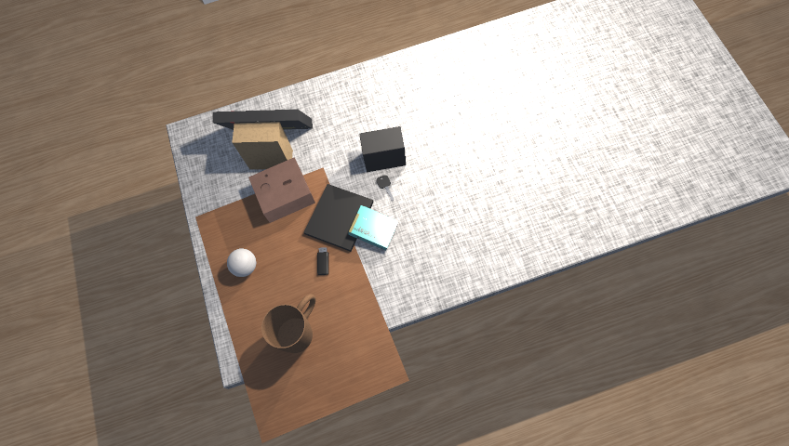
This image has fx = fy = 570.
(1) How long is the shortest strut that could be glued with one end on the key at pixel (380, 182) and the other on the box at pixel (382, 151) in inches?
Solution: 0.5
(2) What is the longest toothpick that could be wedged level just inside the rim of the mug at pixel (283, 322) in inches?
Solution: 2.6
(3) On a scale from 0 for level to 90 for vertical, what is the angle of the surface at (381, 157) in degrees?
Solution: 90
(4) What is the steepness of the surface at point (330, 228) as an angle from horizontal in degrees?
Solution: 0
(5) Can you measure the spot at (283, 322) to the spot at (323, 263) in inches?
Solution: 4.9
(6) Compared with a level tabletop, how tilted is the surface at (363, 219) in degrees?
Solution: 11
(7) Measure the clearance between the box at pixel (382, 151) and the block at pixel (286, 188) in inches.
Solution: 4.4
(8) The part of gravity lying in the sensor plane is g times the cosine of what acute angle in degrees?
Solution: 69
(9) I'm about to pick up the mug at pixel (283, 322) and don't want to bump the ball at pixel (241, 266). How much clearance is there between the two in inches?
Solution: 4.0
